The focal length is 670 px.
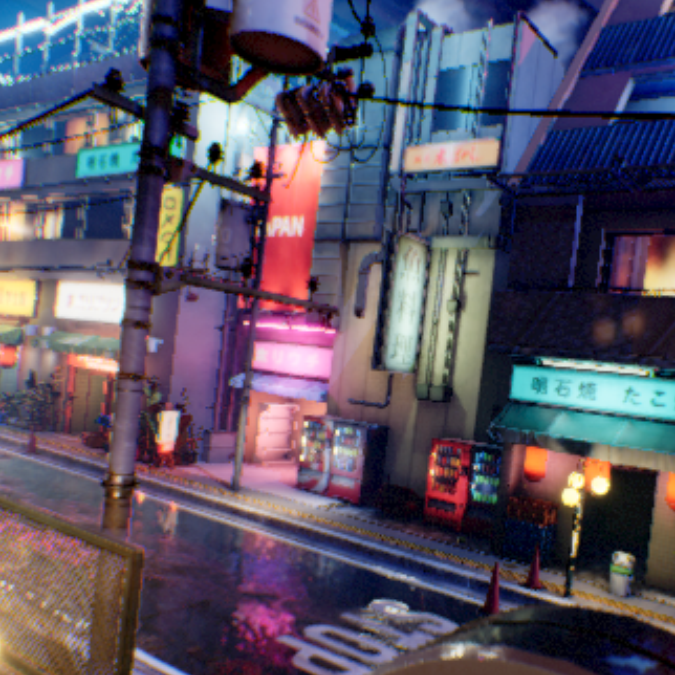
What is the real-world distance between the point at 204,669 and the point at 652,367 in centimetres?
843

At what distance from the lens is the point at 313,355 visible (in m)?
20.8

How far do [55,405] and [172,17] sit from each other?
74.3 feet

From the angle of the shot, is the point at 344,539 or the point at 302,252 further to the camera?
the point at 302,252

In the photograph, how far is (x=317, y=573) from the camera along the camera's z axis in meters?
12.1

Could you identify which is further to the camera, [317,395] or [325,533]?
[317,395]

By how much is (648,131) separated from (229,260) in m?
9.91

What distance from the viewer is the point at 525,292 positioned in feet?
41.2

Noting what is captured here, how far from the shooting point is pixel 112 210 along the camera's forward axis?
84.6 feet

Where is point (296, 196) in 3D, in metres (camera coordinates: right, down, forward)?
(-1.00, -4.11, 21.04)

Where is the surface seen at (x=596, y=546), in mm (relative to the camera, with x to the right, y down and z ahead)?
(6192, 4996, 14825)

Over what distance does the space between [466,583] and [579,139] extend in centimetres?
893

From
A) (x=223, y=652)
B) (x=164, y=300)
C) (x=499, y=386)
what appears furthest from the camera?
(x=164, y=300)

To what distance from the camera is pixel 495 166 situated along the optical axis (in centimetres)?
1636

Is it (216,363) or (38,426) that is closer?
(216,363)

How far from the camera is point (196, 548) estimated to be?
13191mm

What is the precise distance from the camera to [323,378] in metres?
20.4

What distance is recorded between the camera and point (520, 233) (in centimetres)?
1291

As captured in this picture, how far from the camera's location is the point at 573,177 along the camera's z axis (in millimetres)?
11240

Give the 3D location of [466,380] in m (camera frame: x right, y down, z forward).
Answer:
(3.31, 1.11, 16.57)

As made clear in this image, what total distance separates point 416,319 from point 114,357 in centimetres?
1010

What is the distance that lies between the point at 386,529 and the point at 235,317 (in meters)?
10.4

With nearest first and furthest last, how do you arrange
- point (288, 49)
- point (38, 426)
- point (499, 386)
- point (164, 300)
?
point (288, 49) → point (499, 386) → point (164, 300) → point (38, 426)
